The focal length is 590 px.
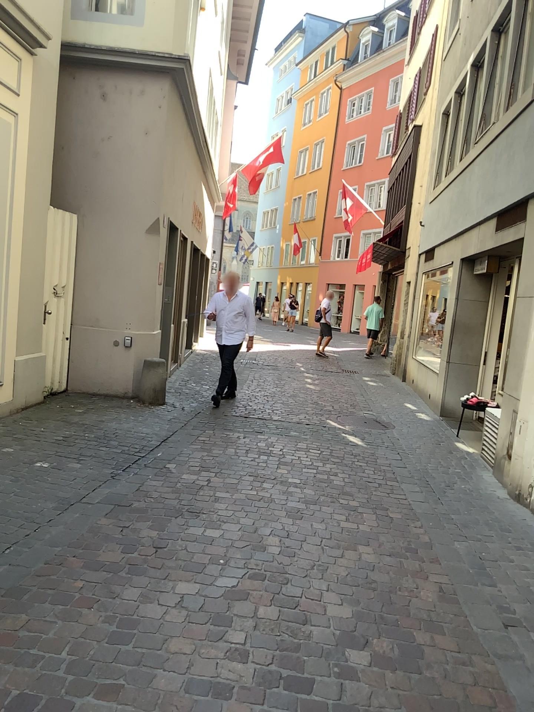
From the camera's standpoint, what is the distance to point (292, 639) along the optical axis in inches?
96.7

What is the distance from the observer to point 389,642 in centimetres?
253

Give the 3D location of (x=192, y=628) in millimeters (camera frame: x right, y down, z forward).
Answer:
(-317, 1141, 2463)

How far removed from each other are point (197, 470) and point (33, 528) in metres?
1.54

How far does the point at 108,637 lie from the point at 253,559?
3.25ft

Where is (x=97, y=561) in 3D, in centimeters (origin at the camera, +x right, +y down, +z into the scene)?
(-86, 105, 300)

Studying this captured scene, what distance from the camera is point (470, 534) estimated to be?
3969 mm

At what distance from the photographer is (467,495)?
15.8 ft

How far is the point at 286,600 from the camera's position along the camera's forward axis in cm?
277

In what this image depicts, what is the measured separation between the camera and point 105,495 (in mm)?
3971

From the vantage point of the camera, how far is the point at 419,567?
335 cm

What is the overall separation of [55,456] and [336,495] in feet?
7.26

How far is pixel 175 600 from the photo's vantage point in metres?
2.67

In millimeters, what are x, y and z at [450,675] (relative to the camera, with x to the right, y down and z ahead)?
(724, 1278, 2354)

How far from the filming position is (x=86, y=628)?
7.88 feet
